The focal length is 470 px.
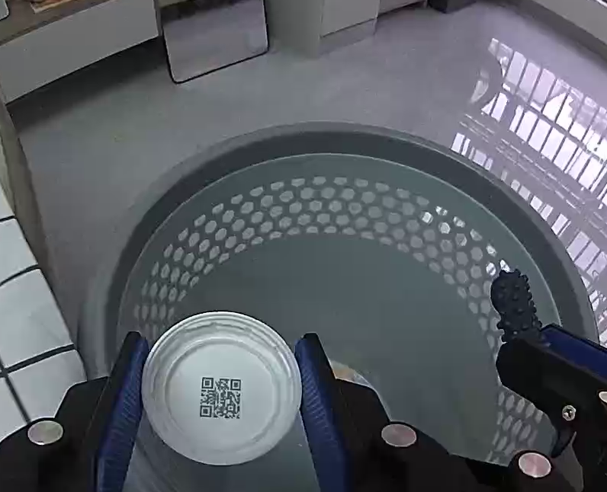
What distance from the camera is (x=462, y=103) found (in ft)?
5.150

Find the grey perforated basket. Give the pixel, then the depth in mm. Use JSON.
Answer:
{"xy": [342, 183], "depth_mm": 315}

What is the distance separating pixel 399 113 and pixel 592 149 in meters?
0.813

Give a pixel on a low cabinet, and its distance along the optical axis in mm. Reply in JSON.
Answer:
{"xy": [68, 22], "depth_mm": 1077}

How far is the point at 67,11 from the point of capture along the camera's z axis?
1.064 metres

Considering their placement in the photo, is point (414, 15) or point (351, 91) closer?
point (351, 91)

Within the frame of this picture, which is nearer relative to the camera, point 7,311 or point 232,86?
point 7,311

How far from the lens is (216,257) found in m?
0.312

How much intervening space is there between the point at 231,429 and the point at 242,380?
0.046ft

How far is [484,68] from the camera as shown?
1.764 meters

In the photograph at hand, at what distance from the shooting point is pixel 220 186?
275mm

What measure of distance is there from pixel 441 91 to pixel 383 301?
4.706ft

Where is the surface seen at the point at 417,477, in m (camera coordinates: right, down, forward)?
(0.020, 0.038, 0.070)

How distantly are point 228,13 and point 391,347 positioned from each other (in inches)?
56.70

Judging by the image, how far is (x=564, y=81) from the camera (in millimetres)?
1837

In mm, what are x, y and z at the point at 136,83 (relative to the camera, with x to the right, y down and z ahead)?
(-558, -559, 1454)

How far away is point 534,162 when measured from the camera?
1.428m

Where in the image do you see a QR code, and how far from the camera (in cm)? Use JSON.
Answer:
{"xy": [221, 397], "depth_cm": 12.0}

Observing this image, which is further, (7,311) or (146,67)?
(146,67)

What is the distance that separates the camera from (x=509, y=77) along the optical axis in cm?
175.5
